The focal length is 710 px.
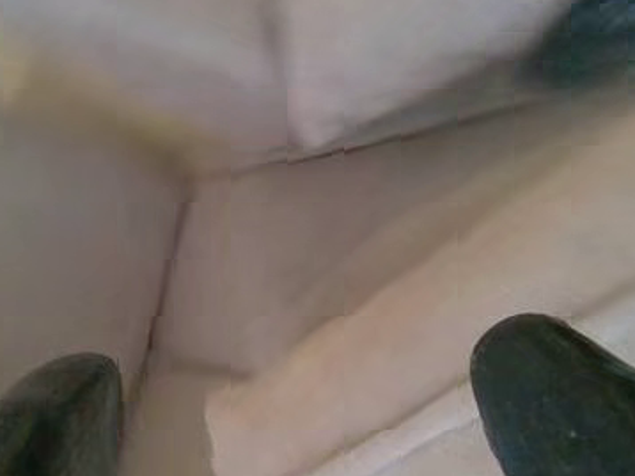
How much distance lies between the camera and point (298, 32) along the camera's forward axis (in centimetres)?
71.6

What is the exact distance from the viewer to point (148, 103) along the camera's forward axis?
997 mm

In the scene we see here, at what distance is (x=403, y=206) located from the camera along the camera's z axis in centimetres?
80.2

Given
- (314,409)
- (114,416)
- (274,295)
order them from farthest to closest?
(274,295)
(314,409)
(114,416)

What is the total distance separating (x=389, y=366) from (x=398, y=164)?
37.3cm

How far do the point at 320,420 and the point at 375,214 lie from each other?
0.347m

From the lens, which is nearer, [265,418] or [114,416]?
[114,416]

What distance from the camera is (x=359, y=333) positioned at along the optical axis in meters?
0.538

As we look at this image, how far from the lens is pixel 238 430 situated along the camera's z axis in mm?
582

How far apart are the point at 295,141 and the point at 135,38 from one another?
0.752ft

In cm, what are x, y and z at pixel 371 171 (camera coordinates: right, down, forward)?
(6.0, -7.4, 83.5)

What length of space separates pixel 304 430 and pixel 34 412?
1.526 feet

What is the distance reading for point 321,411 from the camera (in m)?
0.516

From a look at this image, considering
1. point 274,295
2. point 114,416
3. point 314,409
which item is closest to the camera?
point 114,416

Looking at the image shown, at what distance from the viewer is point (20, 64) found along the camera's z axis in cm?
93.4

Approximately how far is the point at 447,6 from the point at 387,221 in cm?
26.8

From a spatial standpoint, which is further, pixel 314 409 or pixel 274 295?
pixel 274 295

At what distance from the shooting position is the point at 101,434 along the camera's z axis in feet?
0.269

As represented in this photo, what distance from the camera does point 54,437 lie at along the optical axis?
0.225 ft

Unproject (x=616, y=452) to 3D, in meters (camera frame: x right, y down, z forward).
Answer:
(0.029, 0.021, 0.071)

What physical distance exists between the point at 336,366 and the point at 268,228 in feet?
1.276

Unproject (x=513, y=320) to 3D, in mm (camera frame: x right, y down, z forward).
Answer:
(26, 11, 100)
